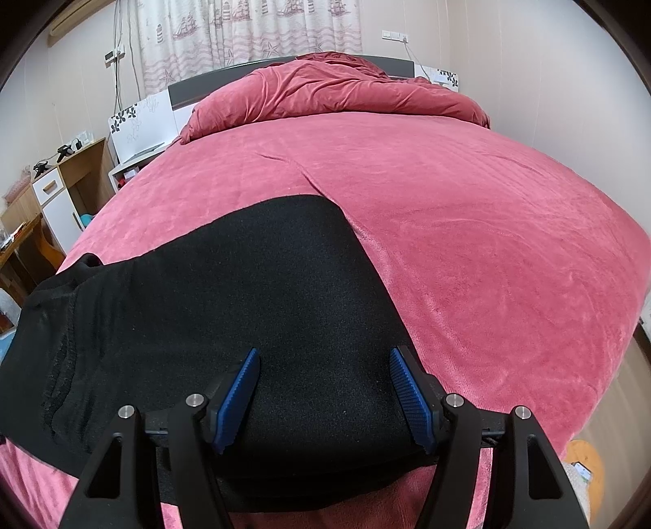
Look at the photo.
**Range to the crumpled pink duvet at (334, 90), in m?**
0.879 m

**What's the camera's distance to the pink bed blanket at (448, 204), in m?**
0.278 m

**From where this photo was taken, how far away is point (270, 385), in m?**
0.105 m

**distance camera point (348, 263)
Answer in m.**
0.153 m

